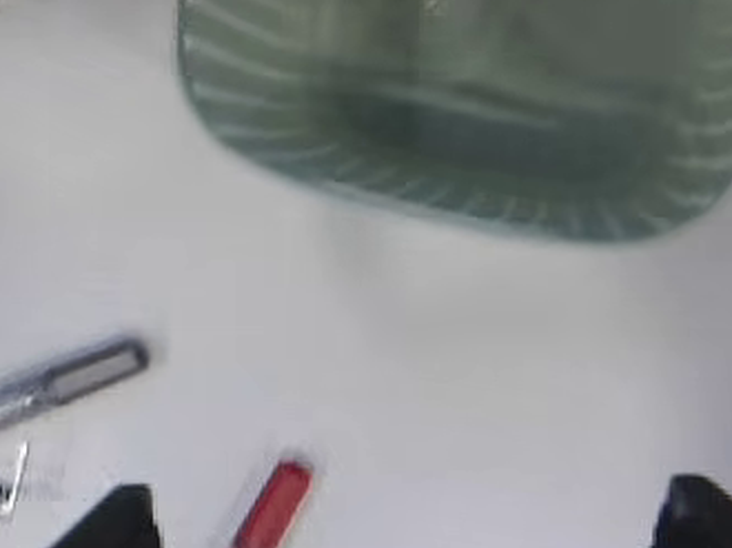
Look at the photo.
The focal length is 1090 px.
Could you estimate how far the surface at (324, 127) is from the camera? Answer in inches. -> 13.7 in.
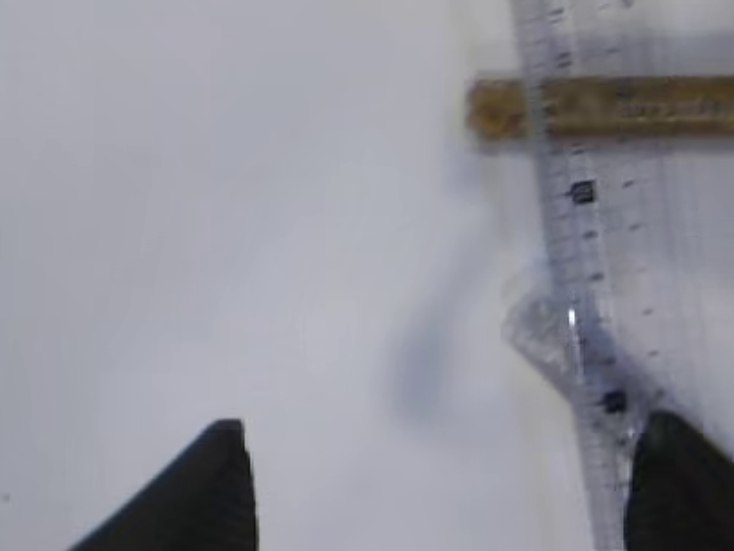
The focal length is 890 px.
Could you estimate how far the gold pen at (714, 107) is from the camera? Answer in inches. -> 7.7 in.
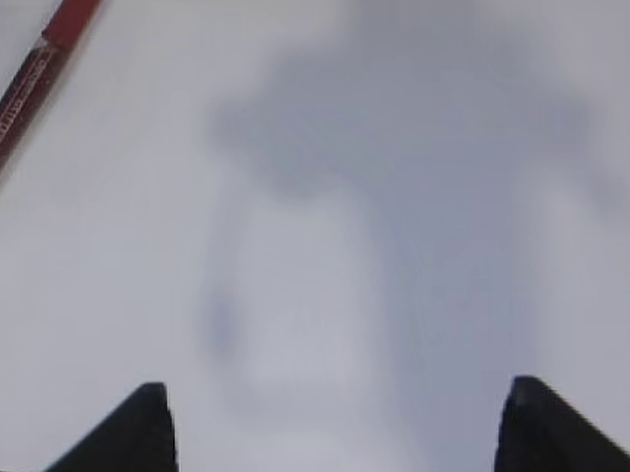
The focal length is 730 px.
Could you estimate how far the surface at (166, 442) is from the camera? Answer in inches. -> 4.4 in.
